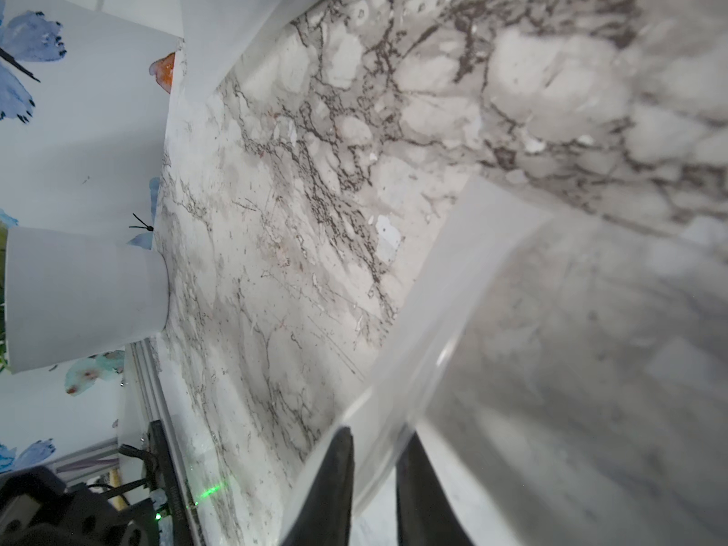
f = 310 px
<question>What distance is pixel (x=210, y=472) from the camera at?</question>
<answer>about 258 millimetres</answer>
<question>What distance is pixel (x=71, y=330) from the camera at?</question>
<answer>about 273 millimetres</answer>
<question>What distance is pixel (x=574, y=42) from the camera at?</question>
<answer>about 76 millimetres</answer>
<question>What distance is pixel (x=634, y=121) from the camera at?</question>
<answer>about 68 millimetres</answer>
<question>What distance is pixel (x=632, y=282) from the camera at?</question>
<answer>about 69 millimetres</answer>
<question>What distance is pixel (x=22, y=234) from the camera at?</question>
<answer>about 259 millimetres</answer>
